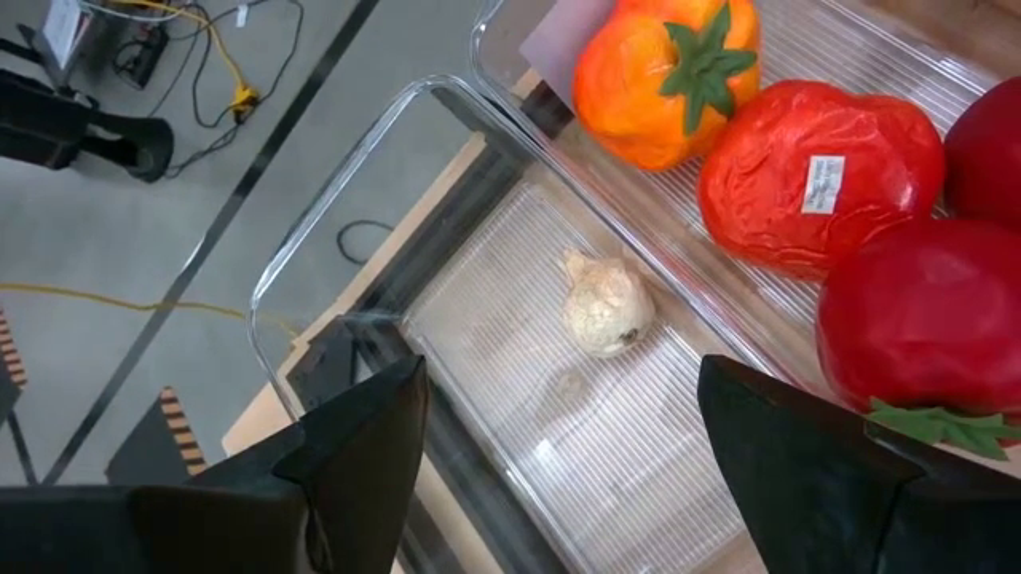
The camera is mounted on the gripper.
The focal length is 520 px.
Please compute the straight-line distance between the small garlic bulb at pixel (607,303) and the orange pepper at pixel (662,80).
Around 9.6 centimetres.
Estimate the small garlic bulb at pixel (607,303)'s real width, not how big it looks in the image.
My estimate is 4.0 centimetres.
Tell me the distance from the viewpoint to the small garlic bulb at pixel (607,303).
About 23.4 centimetres from the camera.
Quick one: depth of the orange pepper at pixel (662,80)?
20.2 centimetres from the camera.
